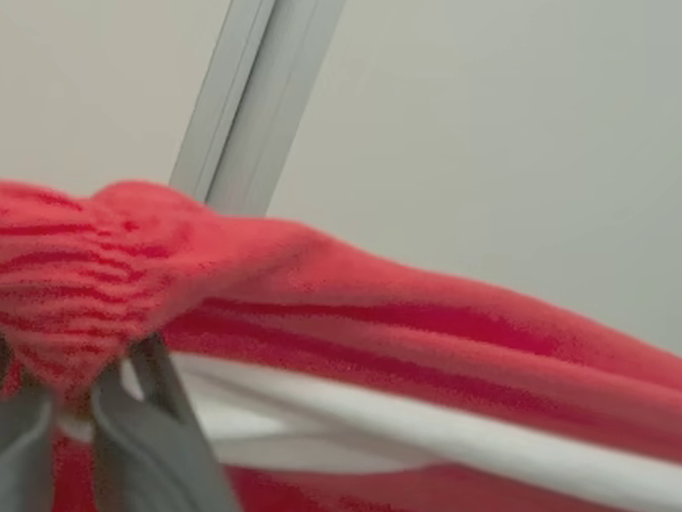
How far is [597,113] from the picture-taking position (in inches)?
24.31

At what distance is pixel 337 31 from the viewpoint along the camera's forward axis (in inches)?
19.25

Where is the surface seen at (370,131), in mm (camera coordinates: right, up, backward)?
(16, 76, -517)

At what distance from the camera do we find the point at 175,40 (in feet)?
1.408

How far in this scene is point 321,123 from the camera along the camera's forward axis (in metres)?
0.496

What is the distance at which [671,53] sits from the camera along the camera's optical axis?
25.18 inches

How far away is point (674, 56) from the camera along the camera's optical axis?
0.642 metres

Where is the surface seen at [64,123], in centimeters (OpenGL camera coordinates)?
(-14.1, 7.0, -40.1)

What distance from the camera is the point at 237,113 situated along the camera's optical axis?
0.463 m

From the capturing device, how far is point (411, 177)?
0.542 meters

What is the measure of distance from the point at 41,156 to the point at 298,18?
171 mm

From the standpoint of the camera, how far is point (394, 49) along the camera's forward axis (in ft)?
1.682

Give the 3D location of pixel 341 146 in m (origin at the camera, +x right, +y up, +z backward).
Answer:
(-0.001, 0.067, -0.507)
